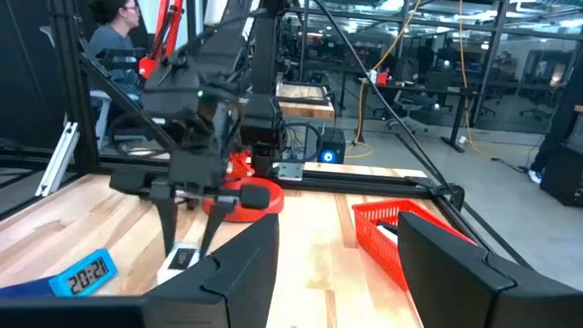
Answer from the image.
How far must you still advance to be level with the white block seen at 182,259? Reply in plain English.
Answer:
Along the tool axis, the white block seen at 182,259 sits beyond the tool tip by 225 mm.
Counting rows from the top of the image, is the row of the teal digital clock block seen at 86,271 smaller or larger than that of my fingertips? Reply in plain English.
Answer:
The row number is larger for the teal digital clock block seen at 86,271.
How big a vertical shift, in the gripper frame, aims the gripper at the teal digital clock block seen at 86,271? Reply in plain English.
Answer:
The up/down offset of the teal digital clock block seen at 86,271 from the tool axis, in the gripper frame, is 166 mm down.
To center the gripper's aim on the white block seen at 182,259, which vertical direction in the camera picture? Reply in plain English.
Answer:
In the wrist camera image, pointing straight at the white block seen at 182,259 requires the gripper to move down.
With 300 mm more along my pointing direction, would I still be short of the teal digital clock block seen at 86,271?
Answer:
no
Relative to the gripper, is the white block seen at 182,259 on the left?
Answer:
yes
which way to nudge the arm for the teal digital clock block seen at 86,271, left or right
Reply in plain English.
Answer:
Measured against the claw, the teal digital clock block seen at 86,271 lies left.
